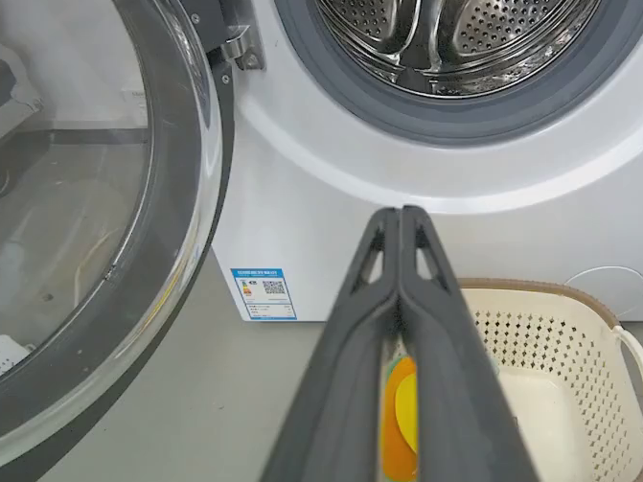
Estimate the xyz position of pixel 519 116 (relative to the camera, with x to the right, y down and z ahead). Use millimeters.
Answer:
(201, -128, 444)

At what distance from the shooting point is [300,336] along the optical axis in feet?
2.369

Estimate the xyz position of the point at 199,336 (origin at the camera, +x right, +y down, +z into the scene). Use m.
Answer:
(-0.180, 0.144, 0.759)

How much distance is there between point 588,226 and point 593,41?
0.209 metres

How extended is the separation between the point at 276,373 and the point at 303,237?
0.726 ft

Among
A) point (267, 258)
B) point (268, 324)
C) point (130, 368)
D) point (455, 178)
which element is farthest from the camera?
point (268, 324)

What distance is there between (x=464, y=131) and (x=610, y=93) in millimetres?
150

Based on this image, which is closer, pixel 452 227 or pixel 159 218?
pixel 159 218

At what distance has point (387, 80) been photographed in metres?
0.481

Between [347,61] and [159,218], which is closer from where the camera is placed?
[159,218]

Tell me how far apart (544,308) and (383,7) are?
1.726 feet

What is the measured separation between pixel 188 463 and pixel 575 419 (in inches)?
19.01

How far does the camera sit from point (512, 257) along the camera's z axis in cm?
54.4

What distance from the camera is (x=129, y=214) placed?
1.280 feet

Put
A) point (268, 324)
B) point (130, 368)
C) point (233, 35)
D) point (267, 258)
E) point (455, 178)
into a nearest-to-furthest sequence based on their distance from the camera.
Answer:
1. point (130, 368)
2. point (233, 35)
3. point (455, 178)
4. point (267, 258)
5. point (268, 324)

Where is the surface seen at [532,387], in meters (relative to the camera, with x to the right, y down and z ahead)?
(0.277, 0.196, 0.583)

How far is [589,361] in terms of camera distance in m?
0.509

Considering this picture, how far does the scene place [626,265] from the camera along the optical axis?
526 millimetres

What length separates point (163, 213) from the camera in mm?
378

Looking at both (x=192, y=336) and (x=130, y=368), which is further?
(x=192, y=336)

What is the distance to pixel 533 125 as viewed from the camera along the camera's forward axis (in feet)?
1.468

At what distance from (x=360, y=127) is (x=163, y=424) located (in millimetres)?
467

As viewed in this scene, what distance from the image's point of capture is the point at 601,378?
48.2 cm
